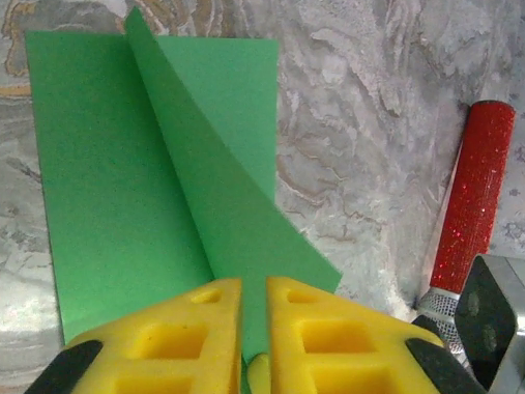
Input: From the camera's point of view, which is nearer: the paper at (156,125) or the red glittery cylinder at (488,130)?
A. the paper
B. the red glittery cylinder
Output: A. the paper
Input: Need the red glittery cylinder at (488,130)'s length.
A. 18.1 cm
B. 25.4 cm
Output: A. 18.1 cm
